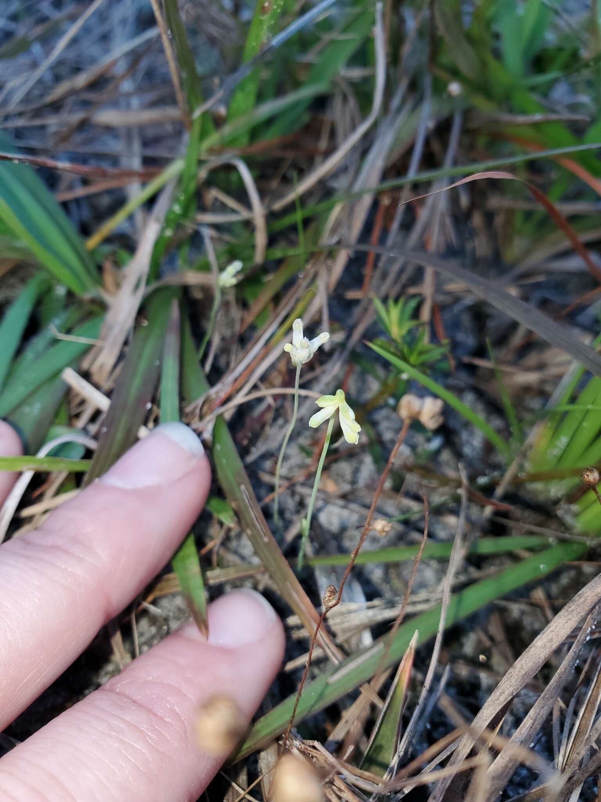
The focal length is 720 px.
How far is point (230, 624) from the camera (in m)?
0.120
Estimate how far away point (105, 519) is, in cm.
11.9
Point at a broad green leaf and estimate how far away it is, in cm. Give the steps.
Pixel: (398, 645)
Opposite edges: (235, 756), (586, 544)
Size in pixels = sqrt((586 - 235)^2 + (756 - 544)^2) = 410 px
Physical size ≈ 6.8 cm
Distance = focal length * physical size / size in pixels = 720 * 6.8 / 410 = 11.9 cm
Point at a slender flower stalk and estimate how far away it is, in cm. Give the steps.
Pixel: (297, 359)
Opposite edges: (275, 521), (299, 318)
Size in pixels = sqrt((299 - 275)^2 + (521 - 318)^2) = 204 px
Physical size ≈ 3.0 cm
Distance = focal length * physical size / size in pixels = 720 * 3.0 / 204 = 10.6 cm
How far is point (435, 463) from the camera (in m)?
0.148
